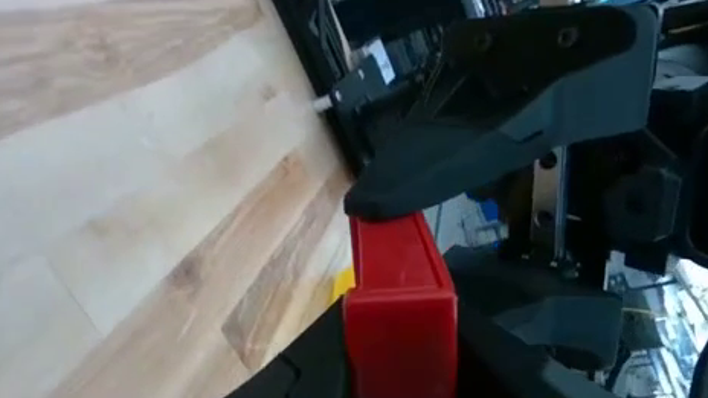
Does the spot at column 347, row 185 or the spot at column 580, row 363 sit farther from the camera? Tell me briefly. The spot at column 347, row 185 is farther.
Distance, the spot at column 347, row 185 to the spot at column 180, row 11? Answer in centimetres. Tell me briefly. I get 22.9 centimeters.
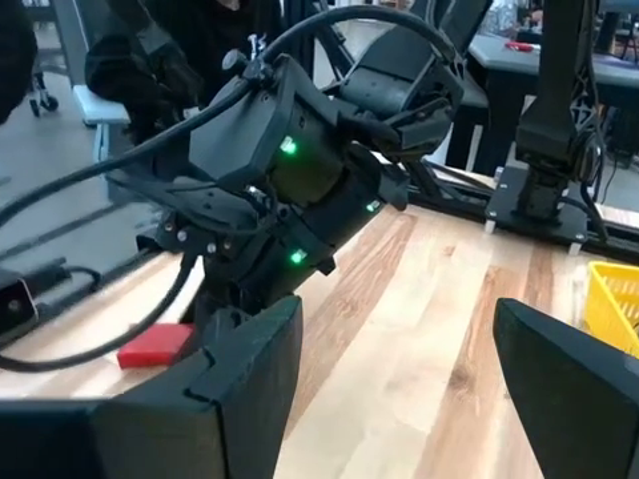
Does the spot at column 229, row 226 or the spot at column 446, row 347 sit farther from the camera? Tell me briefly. The spot at column 446, row 347 is farther.
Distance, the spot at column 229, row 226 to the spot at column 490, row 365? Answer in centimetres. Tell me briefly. I get 24.6 centimeters.
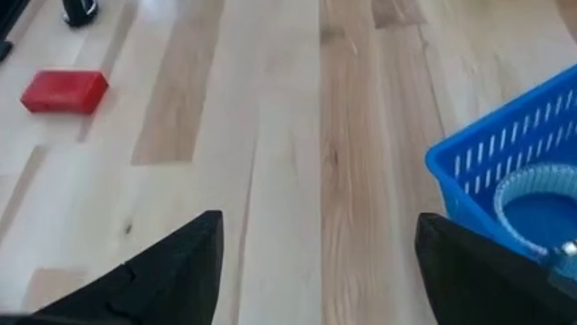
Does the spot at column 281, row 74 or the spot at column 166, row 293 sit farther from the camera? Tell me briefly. The spot at column 281, row 74 is farther.
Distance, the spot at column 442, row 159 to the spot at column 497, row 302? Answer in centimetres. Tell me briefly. I get 13.3 centimeters.
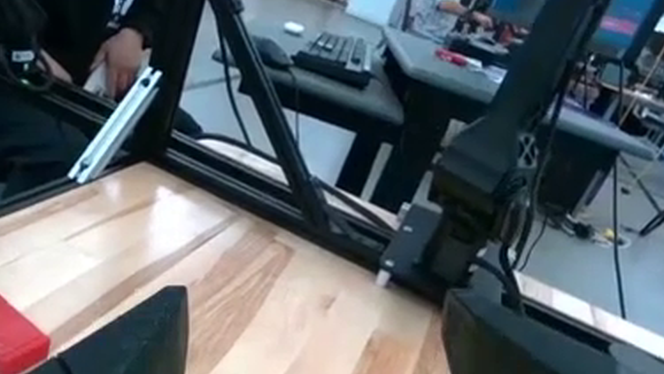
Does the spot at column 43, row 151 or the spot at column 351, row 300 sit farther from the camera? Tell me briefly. The spot at column 43, row 151 is farther.
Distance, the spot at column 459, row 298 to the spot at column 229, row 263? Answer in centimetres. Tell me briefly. I get 44.8 centimeters.
